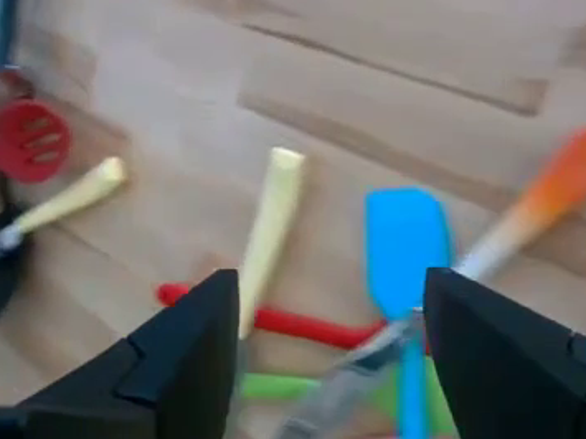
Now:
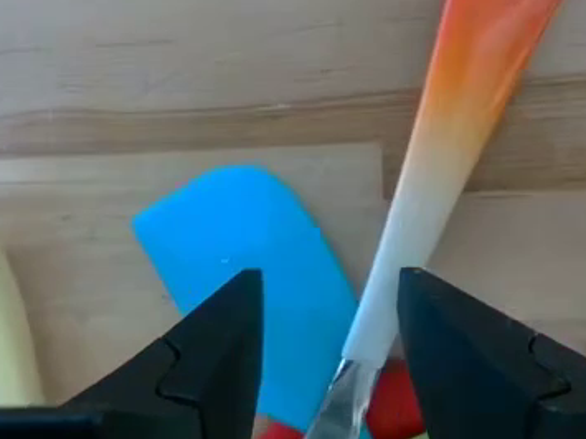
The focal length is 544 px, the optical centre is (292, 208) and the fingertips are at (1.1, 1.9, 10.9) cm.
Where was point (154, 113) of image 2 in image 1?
[398, 152]
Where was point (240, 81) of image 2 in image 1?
[440, 155]
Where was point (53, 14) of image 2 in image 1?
[376, 93]
